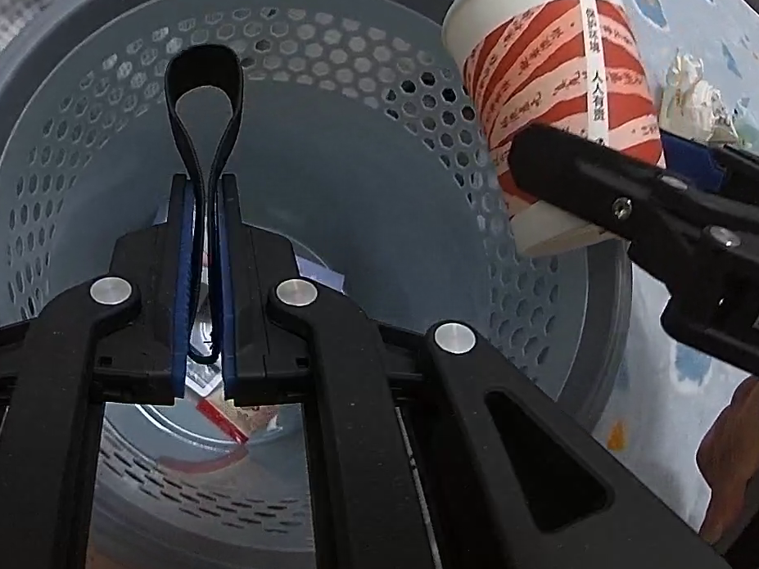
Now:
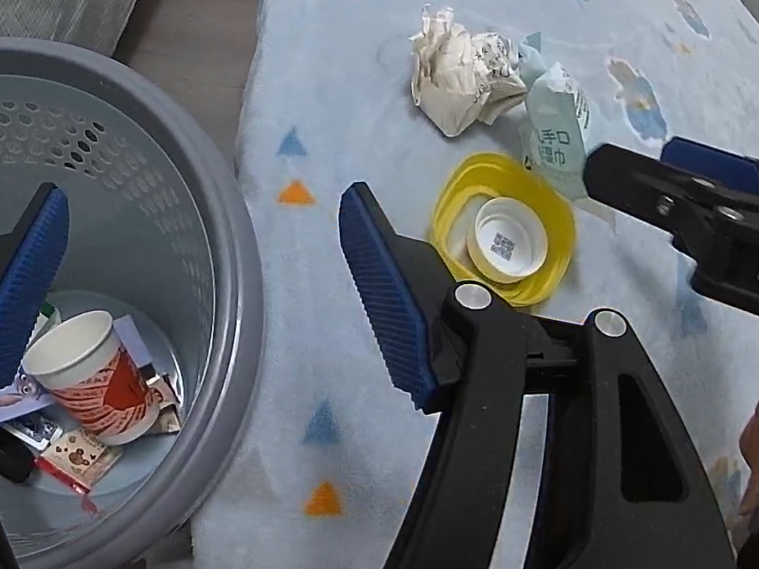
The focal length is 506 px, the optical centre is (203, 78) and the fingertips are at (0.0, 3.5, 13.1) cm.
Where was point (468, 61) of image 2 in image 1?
[707, 104]
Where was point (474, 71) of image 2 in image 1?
[709, 113]
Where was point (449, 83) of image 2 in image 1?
[693, 117]
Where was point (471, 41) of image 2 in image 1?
[707, 88]
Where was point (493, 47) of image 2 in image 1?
[718, 98]
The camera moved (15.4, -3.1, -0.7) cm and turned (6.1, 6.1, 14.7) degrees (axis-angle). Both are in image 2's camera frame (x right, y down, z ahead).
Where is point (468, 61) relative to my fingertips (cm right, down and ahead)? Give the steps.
Match in image 1: (707, 104)
Lens distortion: too large to triangulate
Depth by eye ≈ 23.5 cm
Right of the camera ≈ 13.7 cm
Down from the camera ≈ -0.9 cm
Offset = (right, down, depth) - fingertips = (13.7, -0.9, 23.5) - (0.0, 3.5, 13.1) = (13.7, -4.4, 10.4) cm
Between the fingers? no
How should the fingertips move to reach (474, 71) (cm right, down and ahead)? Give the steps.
Match in image 1: (709, 113)
Lens distortion: too large to triangulate
Depth by eye ≈ 23.5 cm
Right of the camera ≈ 14.0 cm
Down from the camera ≈ -0.3 cm
Offset = (right, down, depth) - fingertips = (14.0, -0.3, 23.5) - (0.0, 3.5, 13.1) = (14.0, -3.8, 10.4) cm
Between the fingers? no
